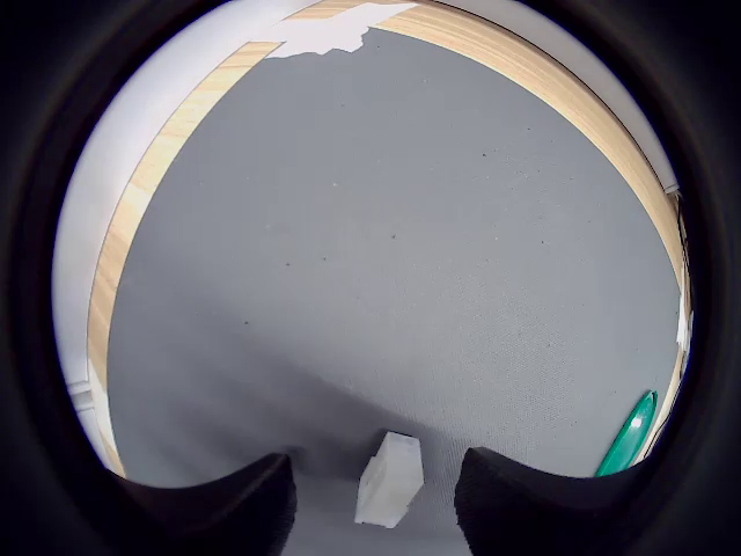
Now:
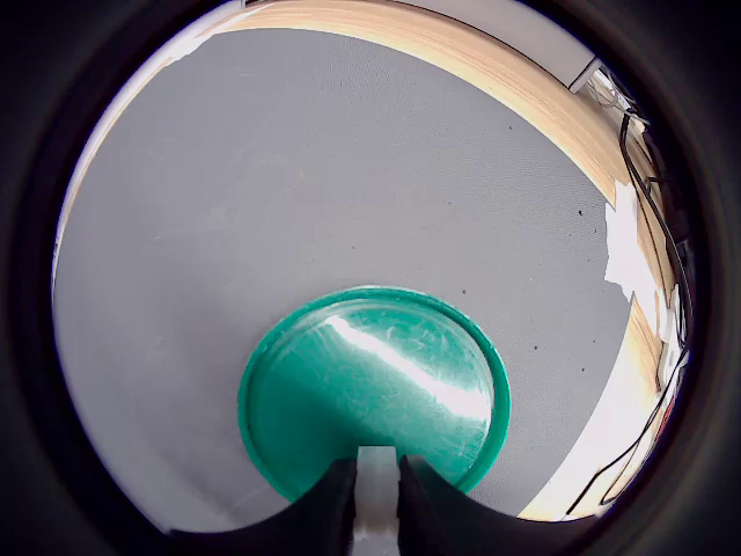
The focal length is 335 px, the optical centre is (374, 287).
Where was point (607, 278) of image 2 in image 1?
[676, 340]
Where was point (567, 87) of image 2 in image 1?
[664, 188]
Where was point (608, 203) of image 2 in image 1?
[680, 293]
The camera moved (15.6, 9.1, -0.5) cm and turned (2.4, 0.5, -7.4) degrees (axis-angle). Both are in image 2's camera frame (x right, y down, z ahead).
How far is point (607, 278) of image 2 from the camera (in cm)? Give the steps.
Same point in image 1: (676, 340)
Lens distortion: too large to triangulate
Estimated depth ≈ 10.8 cm
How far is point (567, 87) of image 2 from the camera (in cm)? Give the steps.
Same point in image 1: (664, 188)
Lens distortion: too large to triangulate
Estimated depth ≈ 12.8 cm
